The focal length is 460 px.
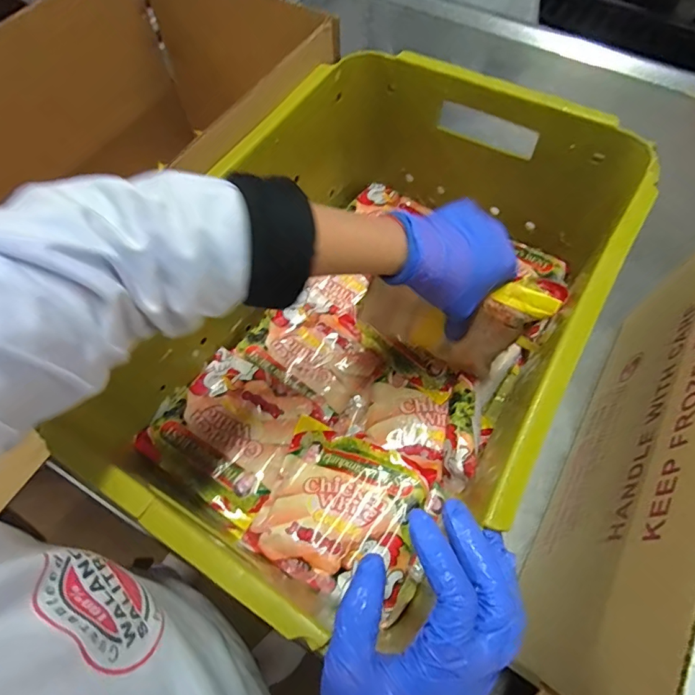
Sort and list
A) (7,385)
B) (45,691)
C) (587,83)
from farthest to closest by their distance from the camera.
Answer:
(587,83) → (7,385) → (45,691)

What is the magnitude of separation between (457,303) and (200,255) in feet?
0.676

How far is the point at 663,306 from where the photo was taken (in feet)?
1.644

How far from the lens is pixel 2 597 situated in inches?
7.12

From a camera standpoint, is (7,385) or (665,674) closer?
(7,385)

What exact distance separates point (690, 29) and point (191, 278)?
2749 millimetres

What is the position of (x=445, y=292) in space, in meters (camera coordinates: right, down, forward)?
(0.078, -0.044, 0.368)

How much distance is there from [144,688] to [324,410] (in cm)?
33.0

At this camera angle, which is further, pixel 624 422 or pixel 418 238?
pixel 624 422

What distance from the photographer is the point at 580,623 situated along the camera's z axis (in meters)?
0.329

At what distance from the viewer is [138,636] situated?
229mm

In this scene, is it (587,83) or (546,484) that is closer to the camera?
(546,484)

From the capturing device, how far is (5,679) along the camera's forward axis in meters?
0.159

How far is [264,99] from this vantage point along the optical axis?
451 millimetres

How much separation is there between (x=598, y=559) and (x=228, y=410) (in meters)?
0.373

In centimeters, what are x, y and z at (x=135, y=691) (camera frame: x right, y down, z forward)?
(-9.7, 15.7, 21.1)

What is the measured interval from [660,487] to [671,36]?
2.627m

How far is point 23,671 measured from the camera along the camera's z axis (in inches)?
6.57

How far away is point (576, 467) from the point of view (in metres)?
0.492

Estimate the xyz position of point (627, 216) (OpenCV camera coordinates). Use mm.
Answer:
(232, -108, 382)

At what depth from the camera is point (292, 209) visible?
32.0cm

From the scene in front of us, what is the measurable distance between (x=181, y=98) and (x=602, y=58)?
0.824 metres

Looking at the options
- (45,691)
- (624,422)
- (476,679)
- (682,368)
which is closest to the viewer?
(45,691)
